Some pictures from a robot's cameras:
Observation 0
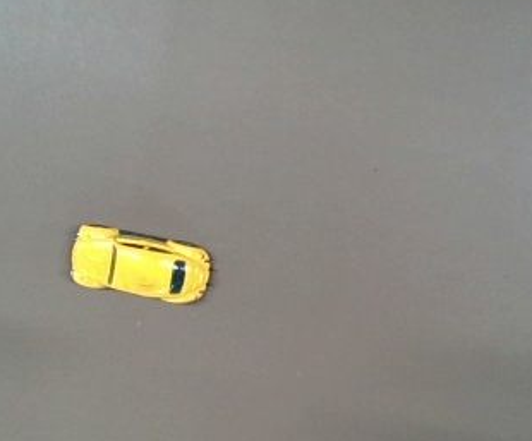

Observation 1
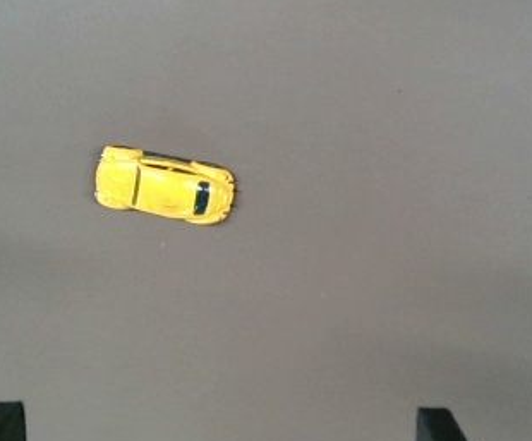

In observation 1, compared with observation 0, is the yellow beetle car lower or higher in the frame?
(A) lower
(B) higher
B
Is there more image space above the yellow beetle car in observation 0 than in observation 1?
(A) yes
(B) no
A
